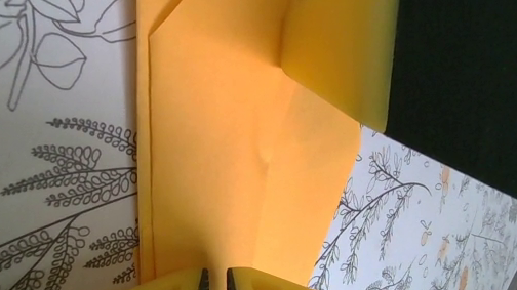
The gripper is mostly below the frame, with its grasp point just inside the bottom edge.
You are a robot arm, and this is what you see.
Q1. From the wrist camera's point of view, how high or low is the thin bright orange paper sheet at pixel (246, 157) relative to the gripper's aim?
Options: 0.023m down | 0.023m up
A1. 0.023m up

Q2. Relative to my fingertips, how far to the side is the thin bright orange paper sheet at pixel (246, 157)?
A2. 0.007m to the right

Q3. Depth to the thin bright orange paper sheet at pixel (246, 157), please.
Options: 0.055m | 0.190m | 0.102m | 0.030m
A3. 0.102m

